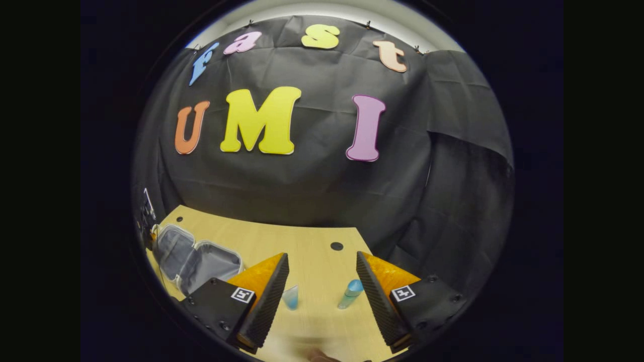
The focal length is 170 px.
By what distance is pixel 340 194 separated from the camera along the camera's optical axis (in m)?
0.702

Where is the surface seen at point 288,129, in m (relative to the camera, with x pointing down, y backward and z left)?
(-0.239, -0.572, 0.136)

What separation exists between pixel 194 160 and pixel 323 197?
69.7cm

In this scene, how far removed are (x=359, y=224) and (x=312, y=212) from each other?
263mm

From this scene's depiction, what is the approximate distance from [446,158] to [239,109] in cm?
105.1

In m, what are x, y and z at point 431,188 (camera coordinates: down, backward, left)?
(0.026, -0.754, -0.614)

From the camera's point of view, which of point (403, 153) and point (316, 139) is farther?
point (403, 153)

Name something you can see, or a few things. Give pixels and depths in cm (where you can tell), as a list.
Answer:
- open suitcase [193,259]
- blue cap [351,293]: 27.5 cm
- small clear blue cup-shaped container [291,296]
- table [312,241]: 63.3 cm

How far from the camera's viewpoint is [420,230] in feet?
2.618

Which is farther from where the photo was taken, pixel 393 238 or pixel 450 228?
pixel 393 238

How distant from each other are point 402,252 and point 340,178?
75.6cm

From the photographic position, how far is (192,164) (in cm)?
60.9

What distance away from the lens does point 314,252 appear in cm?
57.0

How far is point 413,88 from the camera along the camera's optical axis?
57.6 cm

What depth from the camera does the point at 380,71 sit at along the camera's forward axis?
529 millimetres

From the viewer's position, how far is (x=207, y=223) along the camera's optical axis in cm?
59.6

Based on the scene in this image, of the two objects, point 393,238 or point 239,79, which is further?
point 393,238

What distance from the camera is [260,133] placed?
1.872 feet
